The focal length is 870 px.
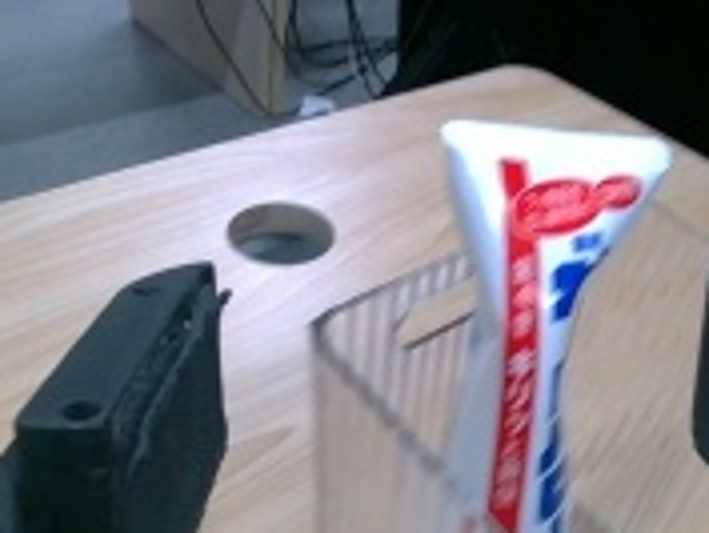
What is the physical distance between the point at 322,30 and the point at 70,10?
0.60 metres

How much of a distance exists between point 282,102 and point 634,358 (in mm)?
1501

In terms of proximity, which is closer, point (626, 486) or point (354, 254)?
point (626, 486)

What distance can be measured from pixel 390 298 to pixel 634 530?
13.3cm

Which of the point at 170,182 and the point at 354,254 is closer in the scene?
the point at 354,254

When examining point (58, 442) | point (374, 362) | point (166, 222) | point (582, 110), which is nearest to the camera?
point (58, 442)

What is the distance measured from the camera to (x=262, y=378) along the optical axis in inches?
12.97

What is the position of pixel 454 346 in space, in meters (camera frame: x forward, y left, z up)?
(0.217, -0.025, -0.020)

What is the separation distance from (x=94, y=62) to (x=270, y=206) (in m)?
1.55

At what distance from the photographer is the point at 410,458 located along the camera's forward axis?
0.535ft

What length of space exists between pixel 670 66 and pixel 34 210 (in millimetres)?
1039

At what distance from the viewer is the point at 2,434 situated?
0.30 metres

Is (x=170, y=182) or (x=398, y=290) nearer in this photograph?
(x=398, y=290)

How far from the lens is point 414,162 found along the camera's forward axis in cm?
46.4

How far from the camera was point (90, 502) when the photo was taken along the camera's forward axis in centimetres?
6.8

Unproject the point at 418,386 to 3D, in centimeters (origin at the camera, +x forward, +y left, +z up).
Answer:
(21.0, -1.6, -2.9)

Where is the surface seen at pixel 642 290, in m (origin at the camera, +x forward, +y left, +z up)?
(0.246, -0.082, -0.007)

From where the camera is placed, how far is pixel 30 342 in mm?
335

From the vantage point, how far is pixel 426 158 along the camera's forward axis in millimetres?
467

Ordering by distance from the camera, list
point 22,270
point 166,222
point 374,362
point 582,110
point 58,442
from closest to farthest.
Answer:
point 58,442 < point 374,362 < point 22,270 < point 166,222 < point 582,110

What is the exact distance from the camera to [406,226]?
16.40 inches

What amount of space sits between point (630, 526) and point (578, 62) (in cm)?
120.3

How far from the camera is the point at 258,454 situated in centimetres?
30.0
